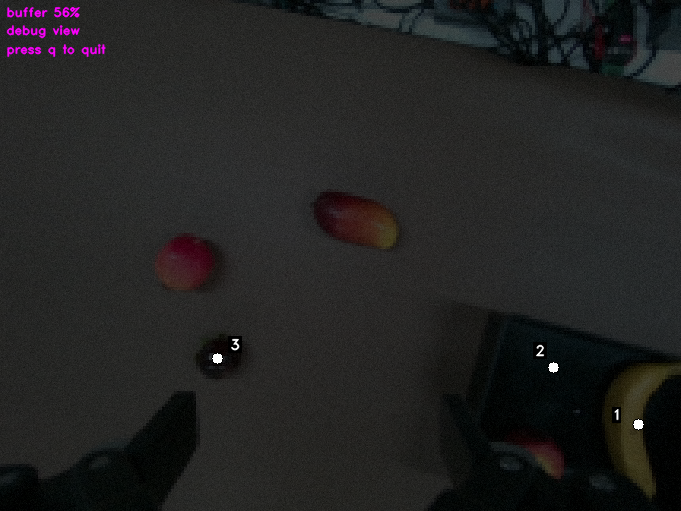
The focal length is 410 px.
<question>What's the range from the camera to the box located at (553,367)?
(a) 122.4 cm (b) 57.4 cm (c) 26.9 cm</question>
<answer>(b) 57.4 cm</answer>
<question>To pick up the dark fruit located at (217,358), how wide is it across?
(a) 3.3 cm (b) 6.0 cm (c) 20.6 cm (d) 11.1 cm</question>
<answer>(b) 6.0 cm</answer>
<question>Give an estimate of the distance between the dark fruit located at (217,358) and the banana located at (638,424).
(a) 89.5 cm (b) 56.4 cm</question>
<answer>(b) 56.4 cm</answer>
